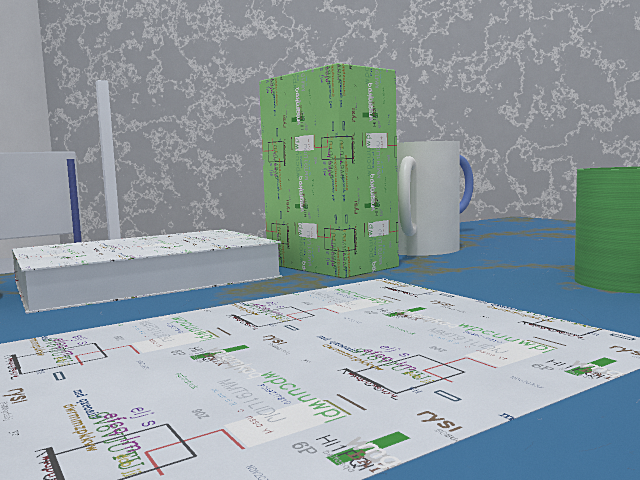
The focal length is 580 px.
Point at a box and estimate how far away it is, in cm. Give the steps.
Position in the image: (331, 169)
Edges: (327, 65), (331, 275)
Apparent size = √((331 - 327)² + (275 - 65)²) = 210 px
Physical size ≈ 15.5 cm
Depth = focal length · physical size / apparent size = 580 · 15.5 / 210 = 42.8 cm
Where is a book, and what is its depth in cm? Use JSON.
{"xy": [139, 267], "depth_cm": 39.0}
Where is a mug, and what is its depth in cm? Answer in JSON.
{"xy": [428, 197], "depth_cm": 51.7}
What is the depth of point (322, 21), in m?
3.854
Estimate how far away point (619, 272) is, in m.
0.358
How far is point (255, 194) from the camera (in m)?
4.115
